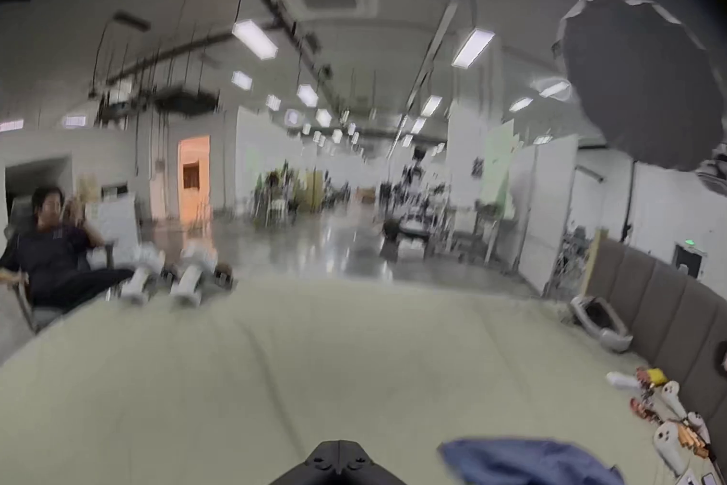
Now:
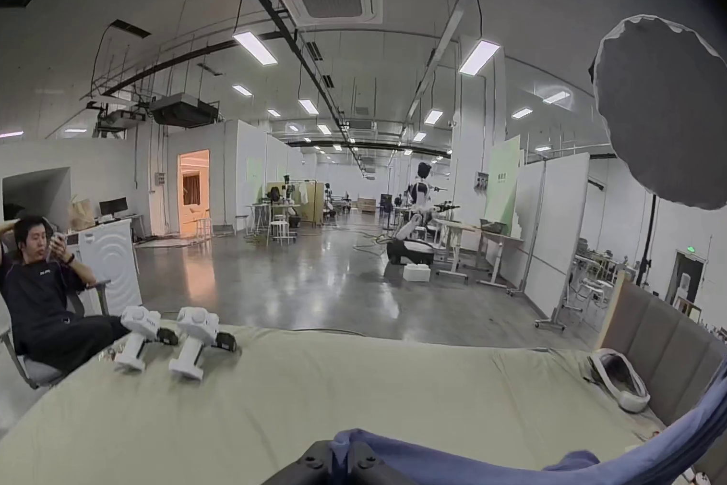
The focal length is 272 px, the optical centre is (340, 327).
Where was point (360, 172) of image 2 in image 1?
[359, 161]
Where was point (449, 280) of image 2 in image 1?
[444, 258]
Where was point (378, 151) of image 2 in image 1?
[378, 140]
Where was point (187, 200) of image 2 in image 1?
[187, 186]
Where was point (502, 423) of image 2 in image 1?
[480, 340]
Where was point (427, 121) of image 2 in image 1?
[426, 110]
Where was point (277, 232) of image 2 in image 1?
[275, 215]
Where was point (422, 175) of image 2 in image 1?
[417, 157]
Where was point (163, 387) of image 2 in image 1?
[164, 310]
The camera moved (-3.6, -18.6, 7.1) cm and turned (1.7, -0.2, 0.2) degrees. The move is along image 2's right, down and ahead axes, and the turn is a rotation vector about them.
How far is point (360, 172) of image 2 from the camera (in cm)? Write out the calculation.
Same point in image 1: (359, 161)
Lens distortion: too large to triangulate
Depth by eye ≈ 611.5 cm
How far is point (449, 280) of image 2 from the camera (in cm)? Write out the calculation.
Same point in image 1: (444, 258)
Lens distortion: too large to triangulate
Depth by eye ≈ 349.6 cm
